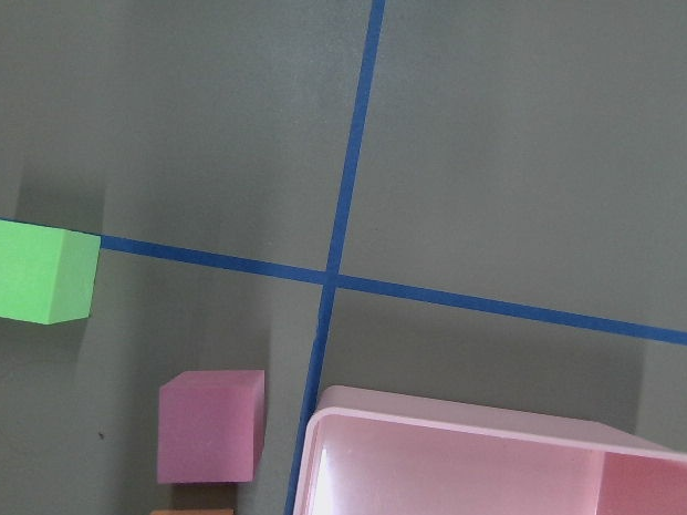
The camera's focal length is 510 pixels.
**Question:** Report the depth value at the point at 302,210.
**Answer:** The z-distance from the camera to the point at 302,210 is 39.1 cm.

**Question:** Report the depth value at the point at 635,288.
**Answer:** The z-distance from the camera to the point at 635,288 is 40.5 cm.

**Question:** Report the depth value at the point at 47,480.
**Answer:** The z-distance from the camera to the point at 47,480 is 37.7 cm.

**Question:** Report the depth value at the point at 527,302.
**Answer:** The z-distance from the camera to the point at 527,302 is 40.0 cm.

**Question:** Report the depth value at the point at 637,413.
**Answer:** The z-distance from the camera to the point at 637,413 is 40.3 cm.

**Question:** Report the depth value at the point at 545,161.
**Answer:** The z-distance from the camera to the point at 545,161 is 40.2 cm.

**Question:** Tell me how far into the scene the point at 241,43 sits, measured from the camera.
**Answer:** The distance from the camera to the point at 241,43 is 39.0 cm.

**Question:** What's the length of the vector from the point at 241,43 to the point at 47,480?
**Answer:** The point at 241,43 and the point at 47,480 are 35.7 cm apart.

